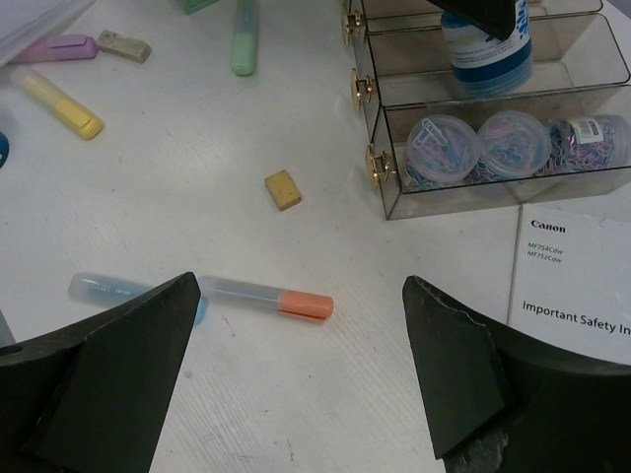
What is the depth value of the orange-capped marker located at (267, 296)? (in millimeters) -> Around 324 mm
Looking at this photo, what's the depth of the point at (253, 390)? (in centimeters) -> Around 31.3 cm
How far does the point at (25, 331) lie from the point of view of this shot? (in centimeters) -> Around 32.9 cm
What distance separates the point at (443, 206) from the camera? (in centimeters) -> Around 33.8 cm
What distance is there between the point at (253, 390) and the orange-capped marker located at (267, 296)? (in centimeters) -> Around 7.7 cm
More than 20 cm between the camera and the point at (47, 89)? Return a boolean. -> True
